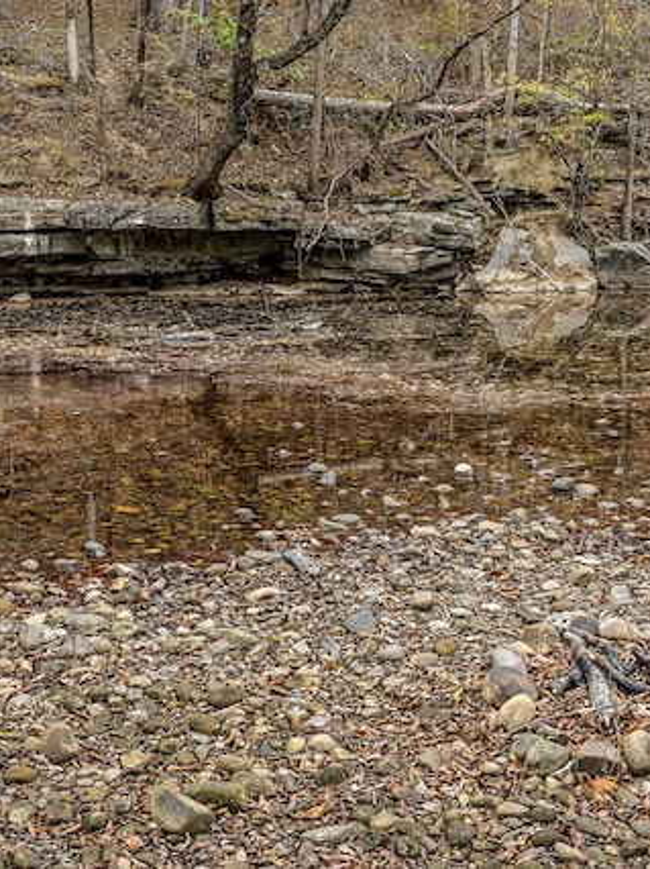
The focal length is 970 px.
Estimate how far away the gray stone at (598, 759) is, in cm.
352.9
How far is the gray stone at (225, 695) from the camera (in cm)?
403.5
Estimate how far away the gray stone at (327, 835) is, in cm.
321.1
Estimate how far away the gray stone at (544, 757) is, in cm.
358.4
